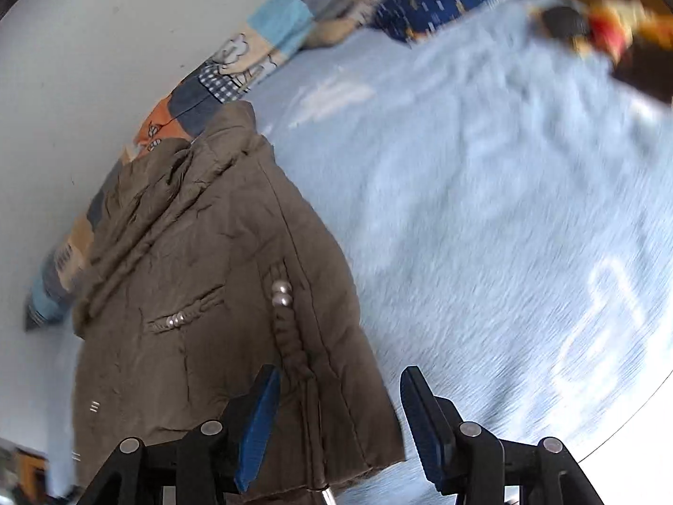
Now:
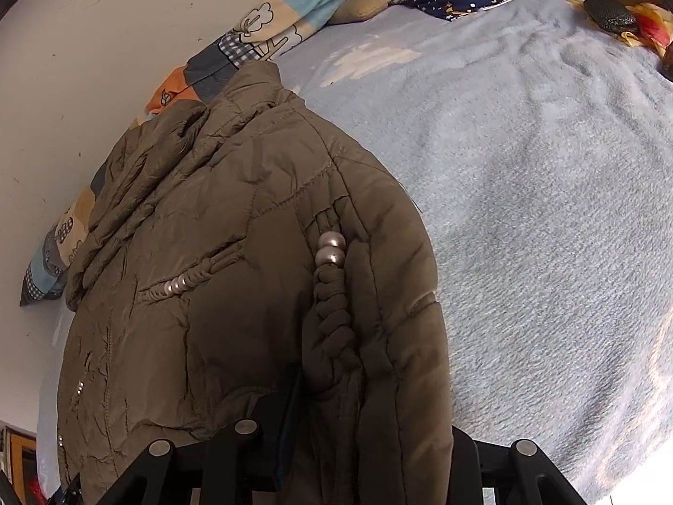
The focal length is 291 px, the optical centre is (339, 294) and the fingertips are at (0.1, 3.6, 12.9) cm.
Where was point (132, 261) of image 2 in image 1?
[135, 296]
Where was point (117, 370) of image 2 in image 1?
[131, 389]
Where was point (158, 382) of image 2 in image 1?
[165, 397]
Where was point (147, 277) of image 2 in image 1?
[151, 311]
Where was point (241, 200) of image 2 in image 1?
[222, 253]
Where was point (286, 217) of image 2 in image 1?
[252, 269]
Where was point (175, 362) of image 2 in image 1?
[178, 381]
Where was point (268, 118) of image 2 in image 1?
[240, 171]
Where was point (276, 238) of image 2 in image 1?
[246, 287]
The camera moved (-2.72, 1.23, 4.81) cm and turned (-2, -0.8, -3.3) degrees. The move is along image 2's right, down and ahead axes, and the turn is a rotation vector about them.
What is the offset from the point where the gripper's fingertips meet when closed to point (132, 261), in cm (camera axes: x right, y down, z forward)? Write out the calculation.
Same point in image 1: (135, 296)
Lens distortion: too large to triangulate
Depth by eye ≈ 25.1 cm
Right of the camera ≈ -22.0 cm
Down from the camera ≈ -3.5 cm
Offset = (right, down, depth) - fingertips = (-22.0, -3.5, 25.1) - (0.1, 3.6, 12.9) = (-22.1, -7.1, 12.2) cm
If I closed now, would that point be between the fingertips? no
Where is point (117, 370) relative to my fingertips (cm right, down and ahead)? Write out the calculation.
Same point in image 1: (131, 389)
Lens distortion: too large to triangulate
Depth by eye ≈ 17.7 cm
Right of the camera ≈ -17.7 cm
Down from the camera ≈ 6.1 cm
Offset = (right, down, depth) - fingertips = (-17.7, 6.1, 17.7) - (0.1, 3.6, 12.9) = (-17.8, 2.5, 4.8) cm
If I closed now, would that point be between the fingertips? no
